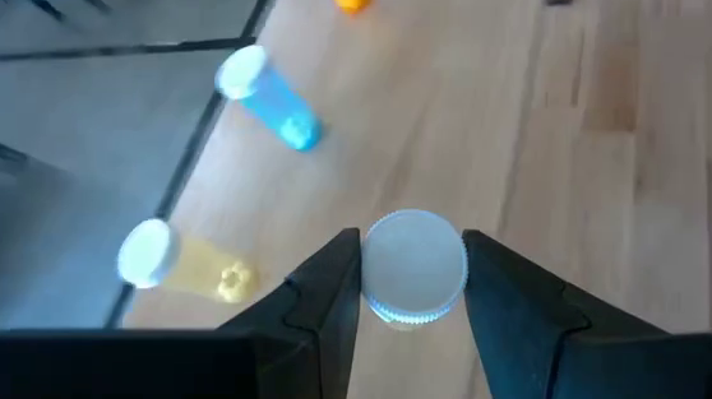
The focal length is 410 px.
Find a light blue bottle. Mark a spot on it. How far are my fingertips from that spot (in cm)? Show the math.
Where the fingertips would meet: at (418, 250), depth ≈ 11.0 cm
Light blue bottle: at (252, 84), depth ≈ 19.1 cm
Ahead = object depth − fingertip depth = 19.1 − 11.0 = 8.1 cm
Right of the fingertips ≈ -7.0 cm
Down from the fingertips ≈ -6.2 cm
Total distance = √(ahead² + right² + down²) = √(8.1² + (-7.0)² + (-6.2)²) = 12.4 cm
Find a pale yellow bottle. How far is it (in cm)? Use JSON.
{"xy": [166, 259], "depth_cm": 16.2}
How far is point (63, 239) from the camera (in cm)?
181.5
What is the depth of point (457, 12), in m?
0.24
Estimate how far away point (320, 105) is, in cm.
25.2
